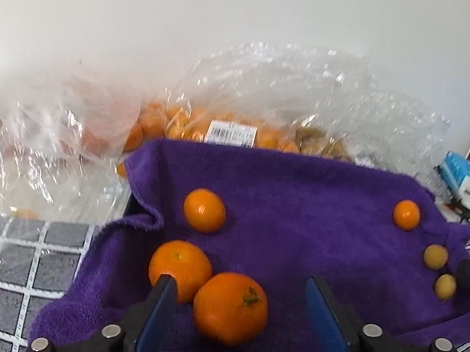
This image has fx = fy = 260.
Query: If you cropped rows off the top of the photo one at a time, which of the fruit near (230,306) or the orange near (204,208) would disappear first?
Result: The orange.
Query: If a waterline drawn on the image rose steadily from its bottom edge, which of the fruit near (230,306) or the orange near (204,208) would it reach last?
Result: The orange.
